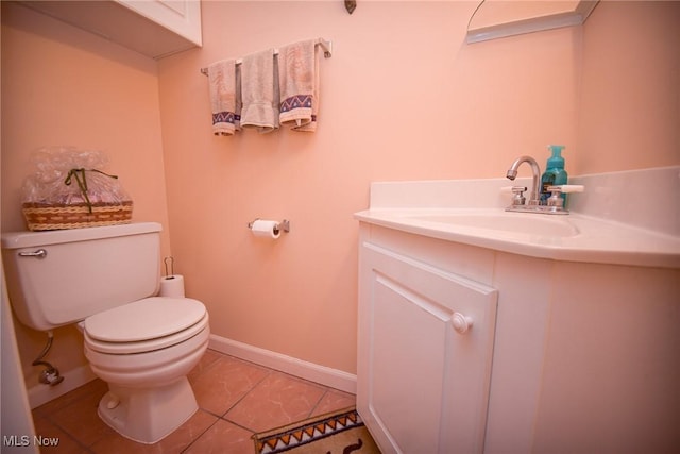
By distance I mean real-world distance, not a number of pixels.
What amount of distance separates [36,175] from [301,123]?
110 centimetres

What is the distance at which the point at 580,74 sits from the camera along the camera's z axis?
2.72 feet

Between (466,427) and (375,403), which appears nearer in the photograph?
(466,427)

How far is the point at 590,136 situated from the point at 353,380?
128 cm

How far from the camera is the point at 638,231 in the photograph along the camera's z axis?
479 mm

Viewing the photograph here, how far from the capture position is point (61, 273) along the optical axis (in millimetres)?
962

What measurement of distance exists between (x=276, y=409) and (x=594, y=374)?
3.73 ft

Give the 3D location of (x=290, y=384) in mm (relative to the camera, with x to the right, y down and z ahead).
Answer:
(-243, 773, 1253)

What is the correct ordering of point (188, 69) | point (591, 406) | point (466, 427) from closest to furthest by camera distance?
1. point (591, 406)
2. point (466, 427)
3. point (188, 69)

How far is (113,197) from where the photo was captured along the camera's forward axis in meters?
1.14

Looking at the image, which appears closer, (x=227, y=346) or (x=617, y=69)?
(x=617, y=69)

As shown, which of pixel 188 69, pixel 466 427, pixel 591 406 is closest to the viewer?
pixel 591 406

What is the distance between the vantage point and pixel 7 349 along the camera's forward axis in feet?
1.95

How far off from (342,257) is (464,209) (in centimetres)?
54

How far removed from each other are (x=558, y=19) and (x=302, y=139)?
991mm

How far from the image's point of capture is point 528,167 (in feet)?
2.99

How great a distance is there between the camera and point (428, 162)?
3.33 ft

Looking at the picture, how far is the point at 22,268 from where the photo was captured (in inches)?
35.0

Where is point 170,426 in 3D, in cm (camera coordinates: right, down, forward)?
(-65, 77, 98)

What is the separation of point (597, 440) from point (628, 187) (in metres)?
0.52

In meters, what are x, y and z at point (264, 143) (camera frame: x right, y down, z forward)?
(-0.37, -0.41, 1.25)

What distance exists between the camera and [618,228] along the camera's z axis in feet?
1.72

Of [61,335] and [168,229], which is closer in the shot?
[61,335]
